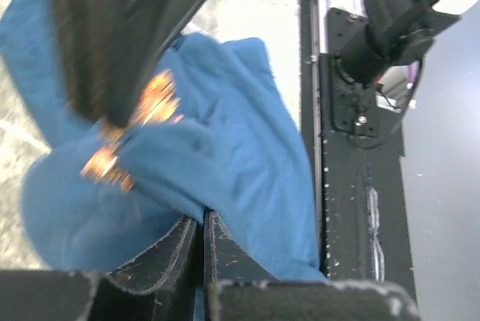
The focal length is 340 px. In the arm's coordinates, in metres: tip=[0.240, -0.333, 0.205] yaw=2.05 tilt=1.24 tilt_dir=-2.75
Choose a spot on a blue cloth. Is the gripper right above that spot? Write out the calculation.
Blue cloth: at (232, 158)
Spot straight below the gripper: (160, 260)
Error right in the image ~ 0.071 m
Error up in the image ~ 0.110 m
Image right, in the arm's axes = (cos(yaw), sin(yaw)) = (cos(2.05), sin(2.05)) = (-0.461, 0.887)
Image up, in the arm's axes = (-sin(yaw), cos(yaw)) = (-0.887, -0.461)
Move = error right * image right + error up * image up = 0.071 * (-0.461, 0.887) + 0.110 * (-0.887, -0.461) = (-0.130, 0.012) m
Target = tip + move = (0.240, -0.333) + (-0.130, 0.012) = (0.110, -0.321) m
Distance to move = sqrt((-0.130)**2 + 0.012**2) = 0.131 m
Lined up (within 0.02 m)? 0.131 >= 0.02, so no
